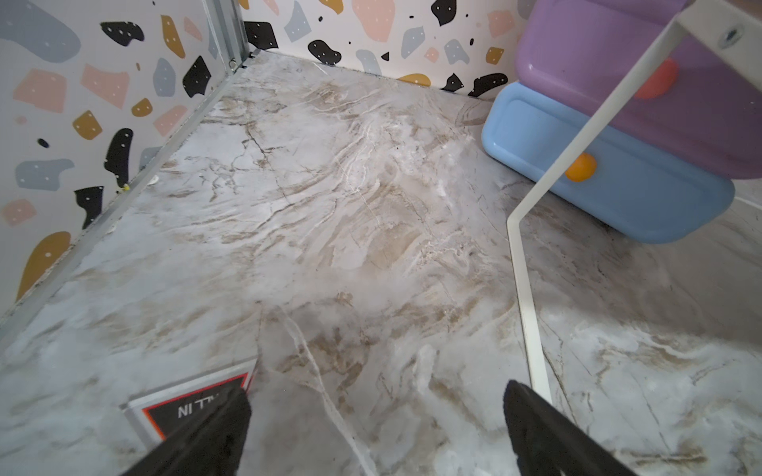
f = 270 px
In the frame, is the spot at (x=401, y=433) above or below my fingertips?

below

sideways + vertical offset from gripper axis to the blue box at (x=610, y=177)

right by 21.0 centimetres and up by 3.2 centimetres

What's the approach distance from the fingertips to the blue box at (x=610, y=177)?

about 17.8 centimetres

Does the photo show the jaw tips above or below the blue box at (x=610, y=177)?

below

